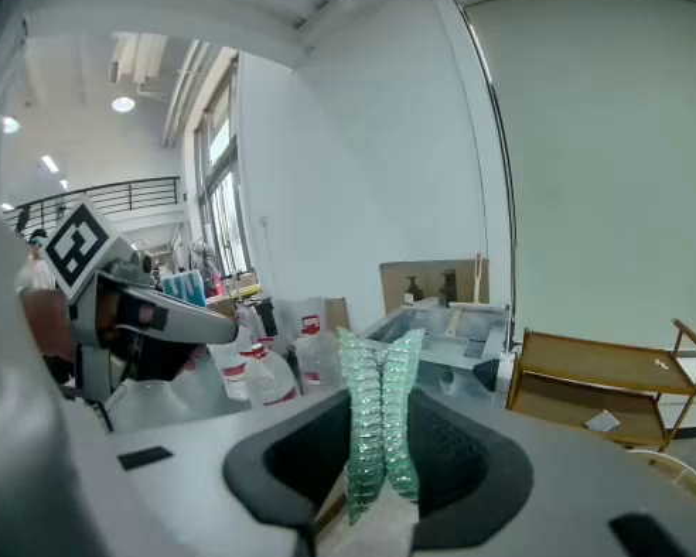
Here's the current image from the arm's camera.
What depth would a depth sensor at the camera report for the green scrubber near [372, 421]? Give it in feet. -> 0.3ft
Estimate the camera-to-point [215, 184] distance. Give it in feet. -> 12.3ft
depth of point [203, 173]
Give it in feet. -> 13.9ft
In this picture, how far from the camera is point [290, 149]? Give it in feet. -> 5.3ft
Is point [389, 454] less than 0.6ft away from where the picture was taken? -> yes
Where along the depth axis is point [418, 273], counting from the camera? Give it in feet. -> 3.5ft
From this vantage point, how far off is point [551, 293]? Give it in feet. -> 2.4ft
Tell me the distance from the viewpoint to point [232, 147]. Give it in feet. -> 9.7ft
